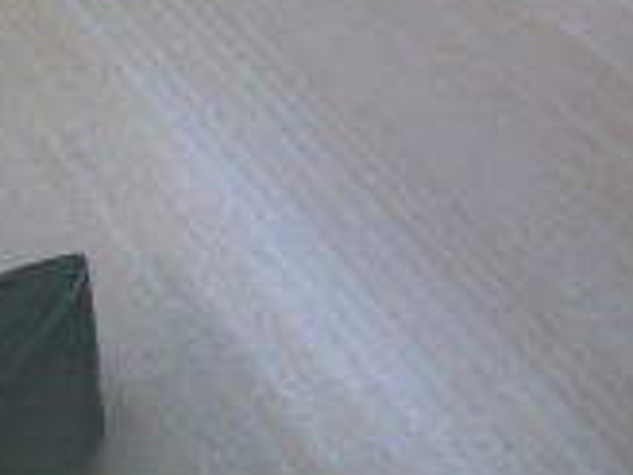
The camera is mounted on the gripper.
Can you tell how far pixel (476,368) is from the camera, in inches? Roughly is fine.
4
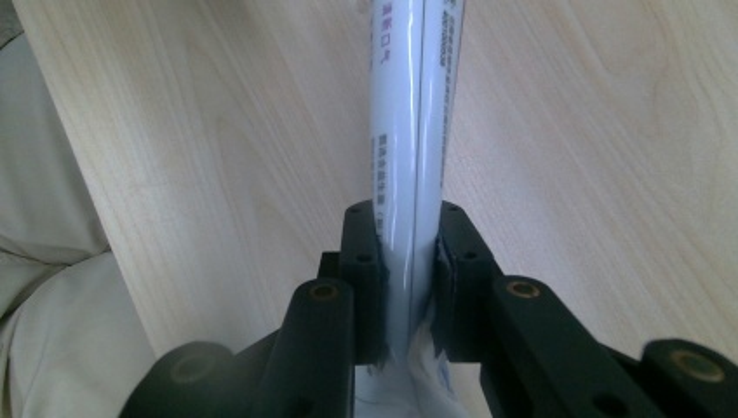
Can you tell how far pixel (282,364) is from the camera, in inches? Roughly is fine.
2
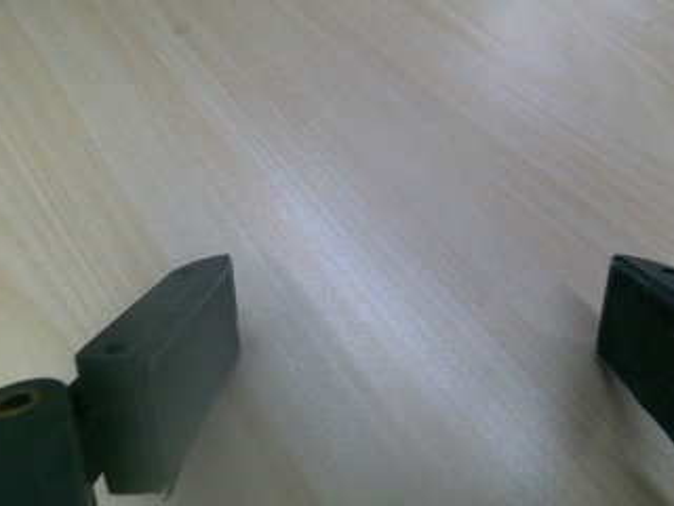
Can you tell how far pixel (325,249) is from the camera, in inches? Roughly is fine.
5
